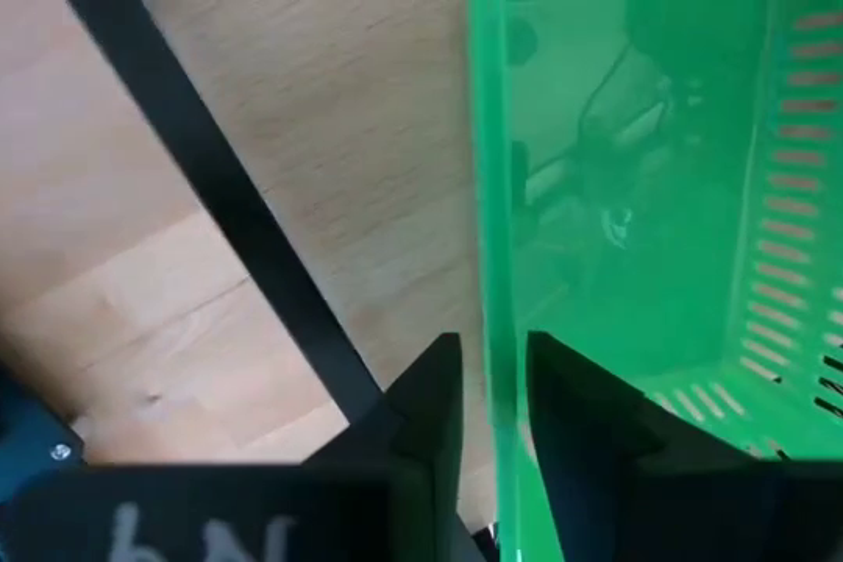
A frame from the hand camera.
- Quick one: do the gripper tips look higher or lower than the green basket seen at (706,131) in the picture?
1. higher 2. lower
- 2
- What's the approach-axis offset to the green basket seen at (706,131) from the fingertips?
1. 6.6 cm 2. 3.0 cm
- 1
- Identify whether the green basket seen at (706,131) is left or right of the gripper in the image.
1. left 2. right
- 2
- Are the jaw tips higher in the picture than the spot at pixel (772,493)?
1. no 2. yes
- 2
